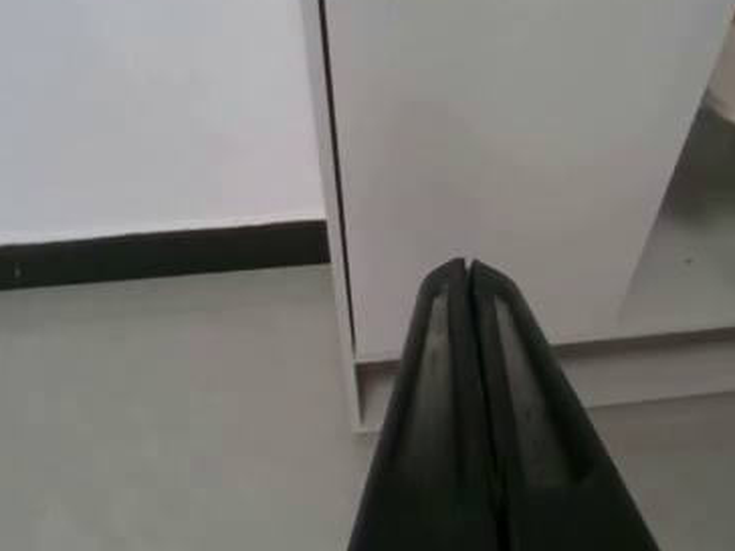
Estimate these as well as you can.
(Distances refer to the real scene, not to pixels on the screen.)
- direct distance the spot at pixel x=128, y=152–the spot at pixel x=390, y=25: 48.7 centimeters
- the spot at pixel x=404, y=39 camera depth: 42.6 centimeters
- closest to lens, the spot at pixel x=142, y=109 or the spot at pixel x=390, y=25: the spot at pixel x=390, y=25
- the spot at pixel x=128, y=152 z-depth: 80.4 centimeters
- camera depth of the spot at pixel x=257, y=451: 77.0 centimeters
